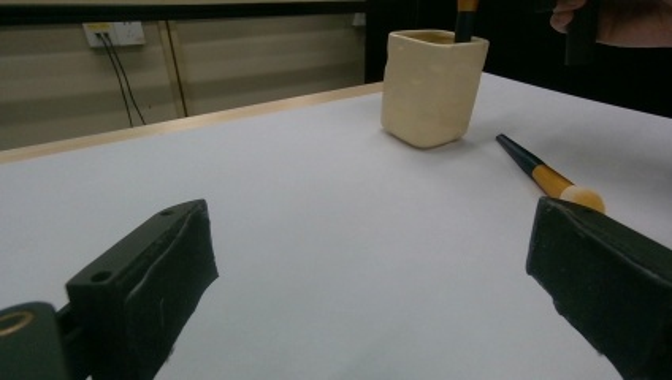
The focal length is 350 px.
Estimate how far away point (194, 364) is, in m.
0.166
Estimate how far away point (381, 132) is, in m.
0.410
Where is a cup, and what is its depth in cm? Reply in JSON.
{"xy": [431, 75], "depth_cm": 32.6}
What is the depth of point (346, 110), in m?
0.468
